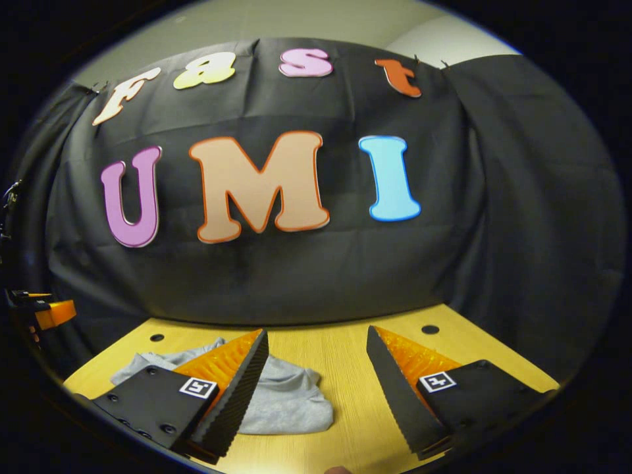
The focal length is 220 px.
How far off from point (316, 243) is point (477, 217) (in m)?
0.58

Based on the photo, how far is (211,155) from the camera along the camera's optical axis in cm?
46.2

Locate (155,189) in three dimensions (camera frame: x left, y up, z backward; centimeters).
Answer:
(42.8, 14.9, -43.3)

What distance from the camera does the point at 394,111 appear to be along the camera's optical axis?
514mm

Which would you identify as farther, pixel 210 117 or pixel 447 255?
pixel 447 255

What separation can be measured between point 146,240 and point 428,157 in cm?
86.9

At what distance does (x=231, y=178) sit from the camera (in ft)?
1.57

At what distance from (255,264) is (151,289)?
364mm

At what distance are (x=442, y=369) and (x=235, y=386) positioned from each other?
97 millimetres

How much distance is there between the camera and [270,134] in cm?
48.8

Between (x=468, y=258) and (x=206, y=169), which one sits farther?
(x=468, y=258)

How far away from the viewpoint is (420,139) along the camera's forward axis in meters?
0.53

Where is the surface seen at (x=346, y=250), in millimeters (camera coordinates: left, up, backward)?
(-78, -39, -529)

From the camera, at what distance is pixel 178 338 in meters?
0.52

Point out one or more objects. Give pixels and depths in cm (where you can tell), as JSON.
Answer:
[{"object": "tabletop", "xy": [346, 401]}, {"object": "black cloth wall", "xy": [261, 276], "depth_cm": 51.8}, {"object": "garment", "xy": [287, 405]}]

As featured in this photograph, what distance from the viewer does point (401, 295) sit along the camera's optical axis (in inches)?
23.12

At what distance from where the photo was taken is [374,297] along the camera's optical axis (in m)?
0.57
